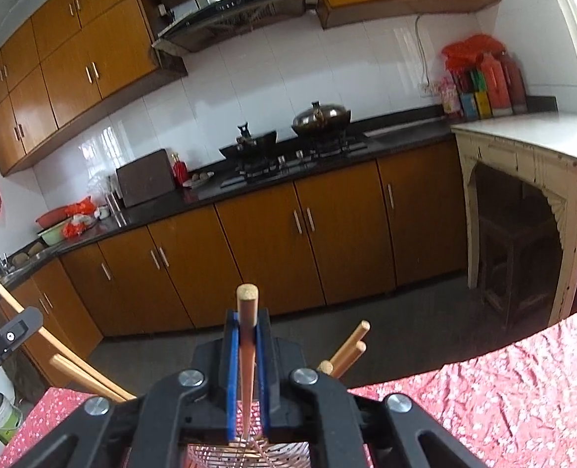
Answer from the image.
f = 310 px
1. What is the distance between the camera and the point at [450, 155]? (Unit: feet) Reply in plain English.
Looks like 3.9 feet.
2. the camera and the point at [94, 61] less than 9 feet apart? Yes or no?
yes
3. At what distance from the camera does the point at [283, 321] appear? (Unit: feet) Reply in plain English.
5.2 feet from the camera.
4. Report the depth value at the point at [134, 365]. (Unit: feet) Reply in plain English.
The camera is 4.8 feet from the point at [134, 365].
